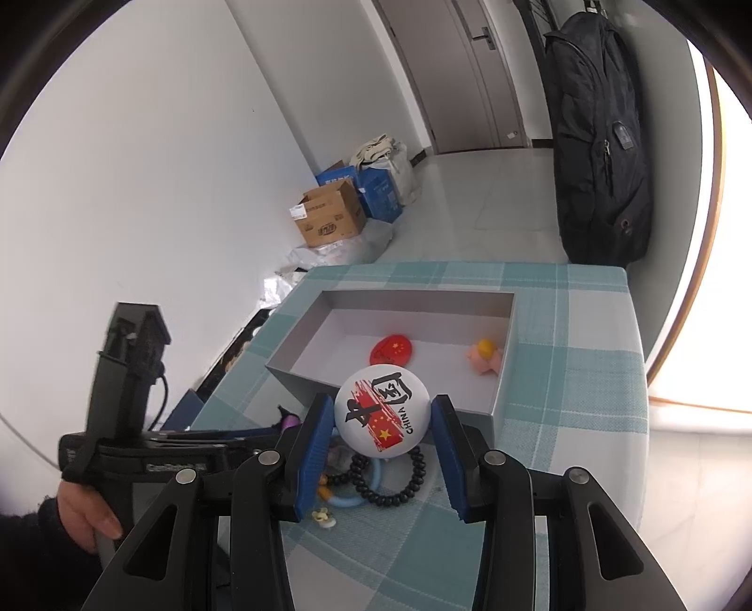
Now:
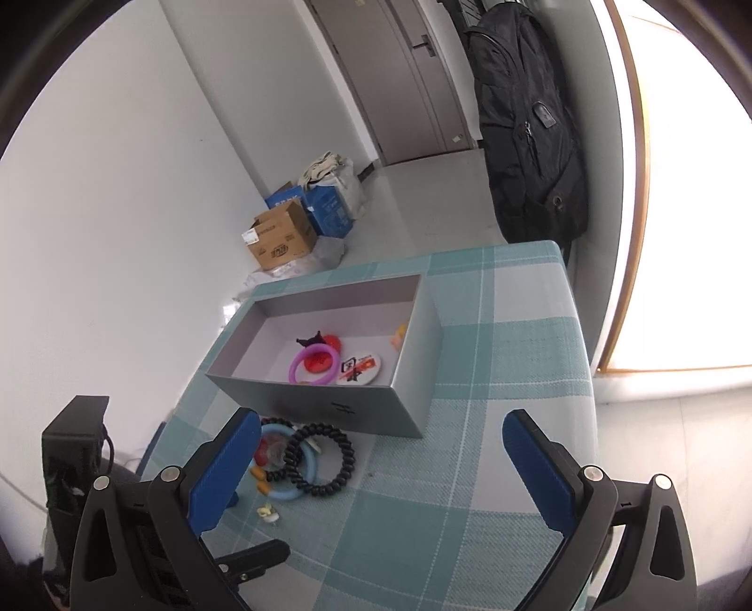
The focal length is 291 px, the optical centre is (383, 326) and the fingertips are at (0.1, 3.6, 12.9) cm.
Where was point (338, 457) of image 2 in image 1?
[408, 469]
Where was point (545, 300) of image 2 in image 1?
[616, 331]
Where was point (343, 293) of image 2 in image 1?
[425, 298]
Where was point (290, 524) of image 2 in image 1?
[346, 531]
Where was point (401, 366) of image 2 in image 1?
[499, 391]
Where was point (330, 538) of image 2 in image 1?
[389, 548]
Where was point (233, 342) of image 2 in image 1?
[297, 332]
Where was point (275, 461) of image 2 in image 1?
[335, 465]
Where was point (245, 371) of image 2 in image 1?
[305, 365]
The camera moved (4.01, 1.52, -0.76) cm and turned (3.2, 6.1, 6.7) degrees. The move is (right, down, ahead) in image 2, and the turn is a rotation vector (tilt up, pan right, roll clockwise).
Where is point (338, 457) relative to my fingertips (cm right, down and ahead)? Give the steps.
In image 1: (408, 469)
Lens distortion: too large to triangulate
Depth by eye: about 19.0 cm
Right of the camera: about -3.2 cm
Down from the camera: about 9.3 cm
From the fingertips = (right, down, depth) - fingertips = (-3.2, 9.3, 19.0) - (0.1, 3.6, 12.9) = (-3.3, 5.7, 6.1) cm
Is that point where the fingertips would close? no
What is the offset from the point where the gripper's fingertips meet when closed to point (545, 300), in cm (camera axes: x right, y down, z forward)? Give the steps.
In image 1: (616, 331)
Lens distortion: too large to triangulate
Depth by eye: about 21.7 cm
Right of the camera: about 13.7 cm
Down from the camera: about -2.2 cm
From the fingertips = (right, down, depth) - fingertips = (13.7, -2.2, 21.7) - (0.1, 3.6, 12.9) = (13.6, -5.8, 8.8) cm
Is that point where the fingertips would close? no
